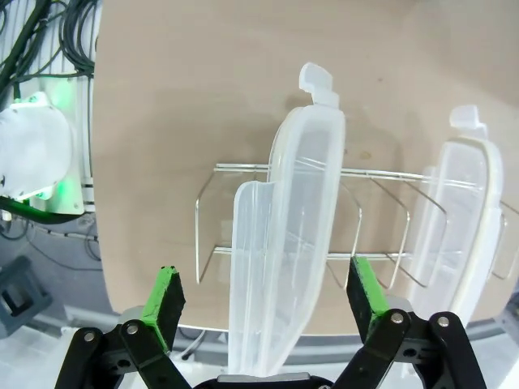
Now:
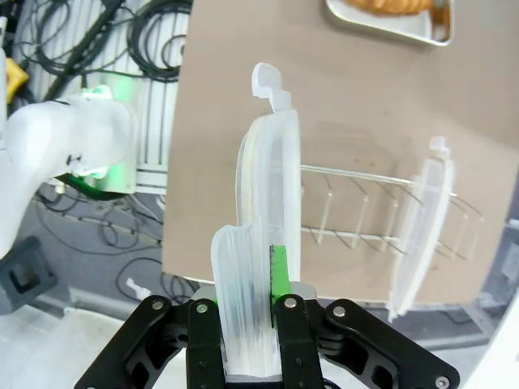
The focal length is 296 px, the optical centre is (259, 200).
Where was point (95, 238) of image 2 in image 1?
[83, 254]
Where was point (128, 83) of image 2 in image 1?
[66, 86]
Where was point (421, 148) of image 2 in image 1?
[434, 127]
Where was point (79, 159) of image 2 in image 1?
[3, 182]
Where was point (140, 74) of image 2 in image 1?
[75, 72]
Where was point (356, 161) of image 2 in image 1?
[343, 153]
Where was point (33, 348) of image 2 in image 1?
[33, 370]
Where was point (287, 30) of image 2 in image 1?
out of view
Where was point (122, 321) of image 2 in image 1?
hidden
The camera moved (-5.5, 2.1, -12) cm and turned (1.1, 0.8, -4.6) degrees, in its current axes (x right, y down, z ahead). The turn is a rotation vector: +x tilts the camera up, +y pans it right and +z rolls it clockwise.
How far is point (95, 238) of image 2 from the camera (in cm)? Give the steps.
In image 1: (83, 254)
Lens distortion: too large to triangulate
Depth ≈ 139.6 cm
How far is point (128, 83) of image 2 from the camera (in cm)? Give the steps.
In image 1: (66, 86)
Lens distortion: too large to triangulate
Depth ≈ 50.5 cm
